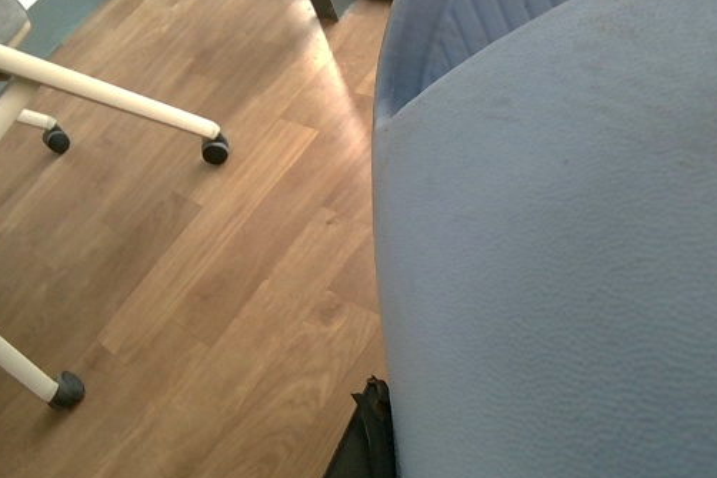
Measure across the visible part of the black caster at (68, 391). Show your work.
Real size ≈ 5.0 cm
Endpoints: (63, 409), (73, 375)
Size in pixels = sqrt((73 - 63)^2 + (409 - 375)^2) = 35 px
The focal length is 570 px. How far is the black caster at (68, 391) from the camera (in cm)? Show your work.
Distance = focal length * real size / size in pixels = 570 * 5.0 / 35 = 81.4 cm
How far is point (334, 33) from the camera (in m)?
1.11
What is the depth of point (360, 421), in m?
0.07
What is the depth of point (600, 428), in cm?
6.0
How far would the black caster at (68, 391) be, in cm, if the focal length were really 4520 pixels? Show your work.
Distance = focal length * real size / size in pixels = 4520 * 5.0 / 35 = 645.7 cm
